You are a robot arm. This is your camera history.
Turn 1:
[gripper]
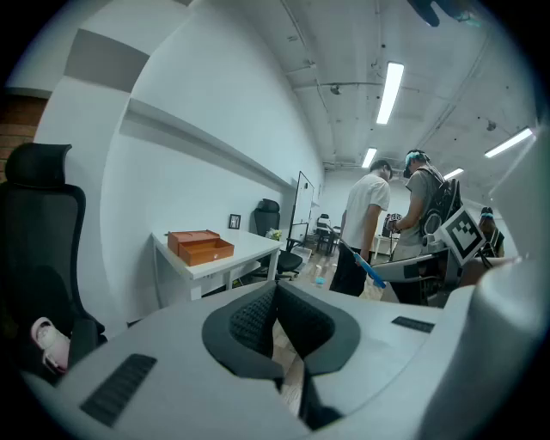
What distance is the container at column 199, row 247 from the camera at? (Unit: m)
0.641
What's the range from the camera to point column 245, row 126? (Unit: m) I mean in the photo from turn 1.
1.118
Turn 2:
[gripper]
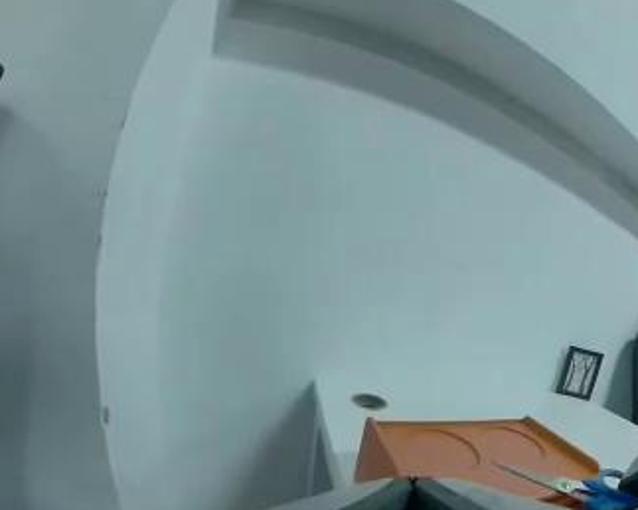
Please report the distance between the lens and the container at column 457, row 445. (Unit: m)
0.262
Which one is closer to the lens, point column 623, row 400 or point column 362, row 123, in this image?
point column 362, row 123
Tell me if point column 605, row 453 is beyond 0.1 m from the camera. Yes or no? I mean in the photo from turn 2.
Yes
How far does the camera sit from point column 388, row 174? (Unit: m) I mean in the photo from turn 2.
0.630
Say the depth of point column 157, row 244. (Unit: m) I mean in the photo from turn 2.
0.571
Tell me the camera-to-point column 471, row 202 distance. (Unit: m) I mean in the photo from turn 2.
0.649
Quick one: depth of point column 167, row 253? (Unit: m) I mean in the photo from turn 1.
0.561
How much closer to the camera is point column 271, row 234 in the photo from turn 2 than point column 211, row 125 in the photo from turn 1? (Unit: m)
0.199
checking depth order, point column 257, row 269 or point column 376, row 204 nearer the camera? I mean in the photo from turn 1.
point column 376, row 204
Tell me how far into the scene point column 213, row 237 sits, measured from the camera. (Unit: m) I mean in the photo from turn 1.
0.719
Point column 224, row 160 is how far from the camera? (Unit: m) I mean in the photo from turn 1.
1.187
